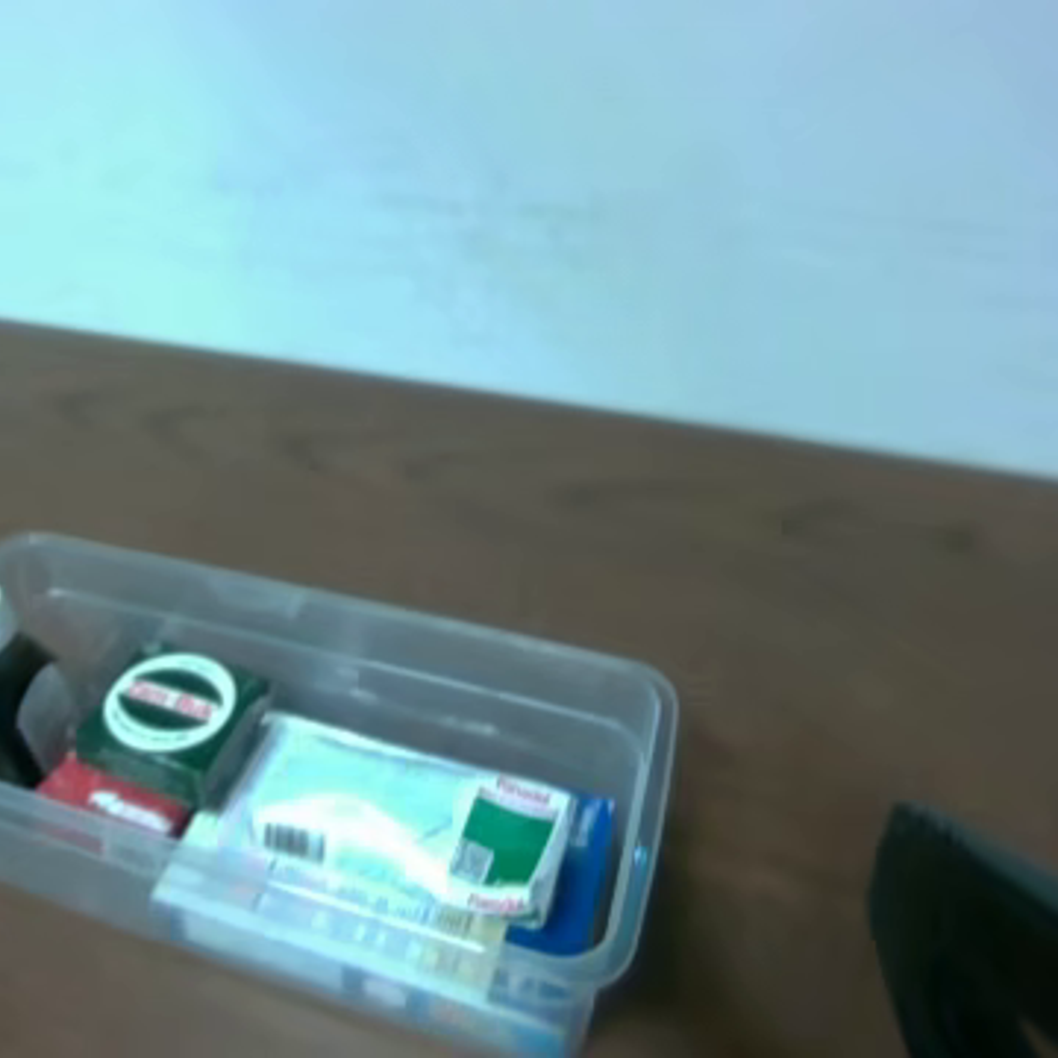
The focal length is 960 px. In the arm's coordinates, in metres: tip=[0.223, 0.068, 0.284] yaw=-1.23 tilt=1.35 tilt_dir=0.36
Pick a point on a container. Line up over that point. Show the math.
Container: pixel (501, 700)
Where the gripper would land: below the picture
Gap right in the picture ≈ 0.021 m
Gap up in the picture ≈ 0.221 m
Picture right, in the arm's axes = (cos(yaw), sin(yaw)) = (cos(-1.23), sin(-1.23)) = (0.334, -0.942)
Picture up, in the arm's axes = (-sin(yaw), cos(yaw)) = (0.942, 0.334)
Move = gap right * picture right + gap up * picture up = 0.021 * (0.334, -0.942) + 0.221 * (0.942, 0.334) = (0.215, 0.054) m
Target = tip + move = (0.223, 0.068) + (0.215, 0.054) = (0.438, 0.122) m
Distance to move = sqrt(0.215^2 + 0.054^2) = 0.222 m
Lined up already (within 0.02 m)? 0.222 >= 0.02, so no
